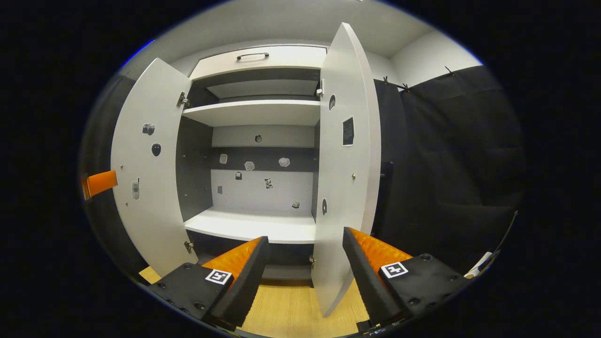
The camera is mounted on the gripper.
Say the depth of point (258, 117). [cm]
29.6 cm
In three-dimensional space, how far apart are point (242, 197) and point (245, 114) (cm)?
24.4 cm
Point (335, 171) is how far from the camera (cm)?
15.2 cm
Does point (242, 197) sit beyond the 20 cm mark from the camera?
yes
